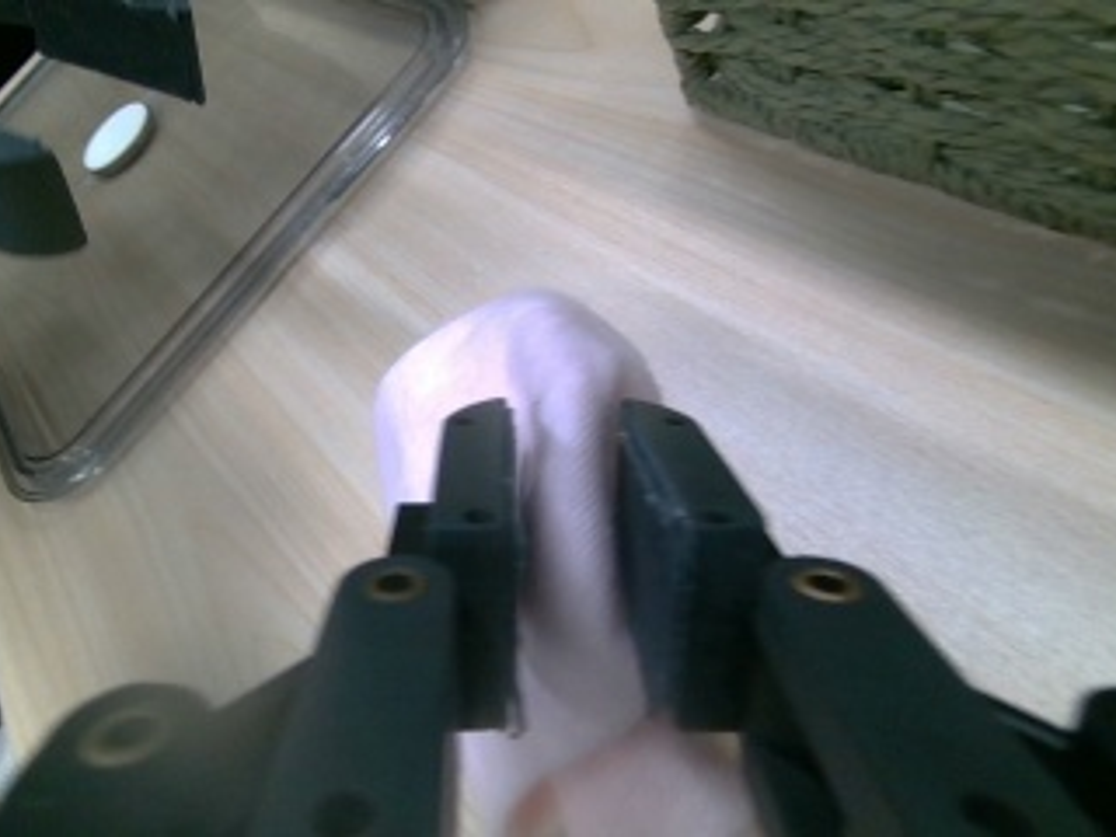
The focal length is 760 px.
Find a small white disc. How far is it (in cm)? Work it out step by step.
Location: (123, 137)
Opposite edges: (88, 171), (152, 107)
Span in pixels = √((152 − 88)² + (171 − 107)²) = 91 px
Actual span ≈ 3.7 cm
Distance from the camera = focal length × actual span / span in pixels = 760 × 3.7 / 91 = 30.9 cm
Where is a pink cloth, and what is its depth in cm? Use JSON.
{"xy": [528, 374], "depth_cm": 11.3}
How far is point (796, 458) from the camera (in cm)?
13.1
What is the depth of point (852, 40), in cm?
12.7
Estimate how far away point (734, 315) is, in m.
0.149
